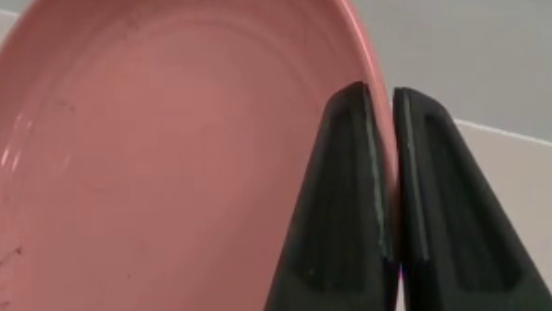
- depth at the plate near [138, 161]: 0.192 m
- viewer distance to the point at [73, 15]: 0.205 m
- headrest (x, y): Not in frame
